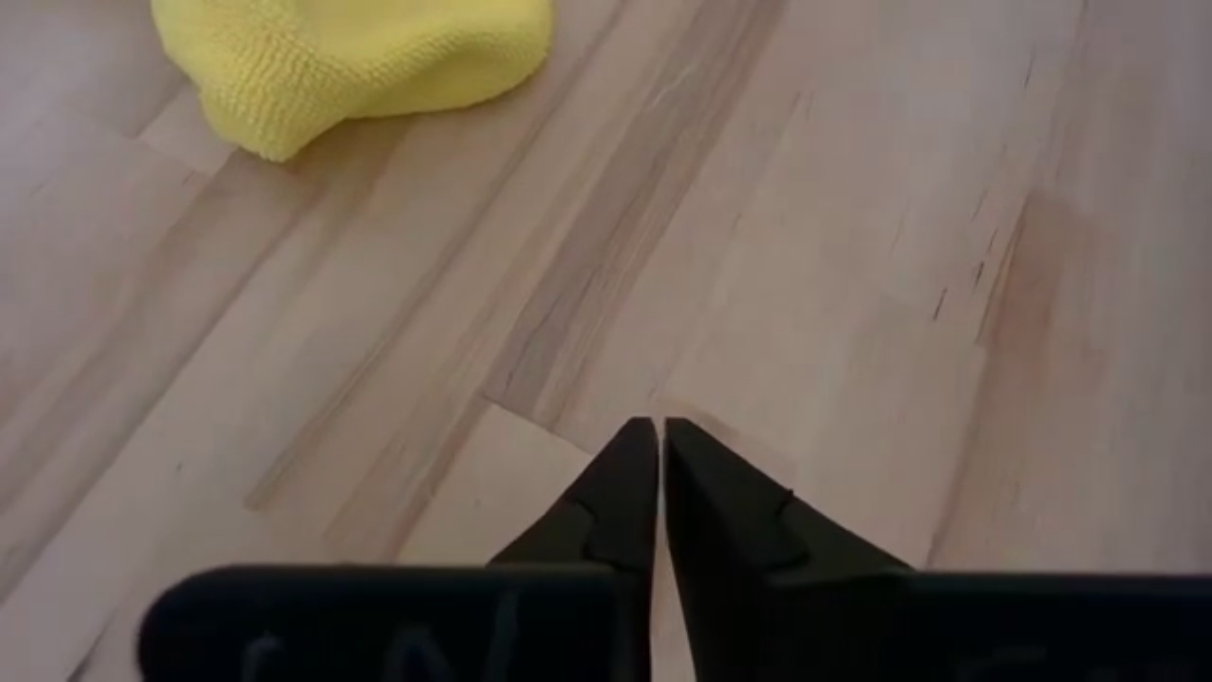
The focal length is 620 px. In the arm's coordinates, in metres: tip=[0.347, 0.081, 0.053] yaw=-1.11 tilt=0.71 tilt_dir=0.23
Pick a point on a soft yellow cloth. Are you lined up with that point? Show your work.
Soft yellow cloth: pixel (300, 65)
Where the gripper would land if lowered vertically: (607, 491)
Error right in the image ≈ -0.078 m
Error up in the image ≈ 0.086 m
Image right, in the arm's axes = (cos(yaw), sin(yaw)) = (cos(-1.11), sin(-1.11)) = (0.445, -0.896)
Image up, in the arm's axes = (-sin(yaw), cos(yaw)) = (0.896, 0.445)
Move = error right × image right + error up × image up = -0.078 × (0.445, -0.896) + 0.086 × (0.896, 0.445) = (0.042, 0.108) m
New position = tip + move = (0.347, 0.081) + (0.042, 0.108) = (0.389, 0.189) m
Length of the move = √(0.042² + 0.108²) = 0.116 m
Lined up (within 0.02 m)? 0.116 ≥ 0.02, so no
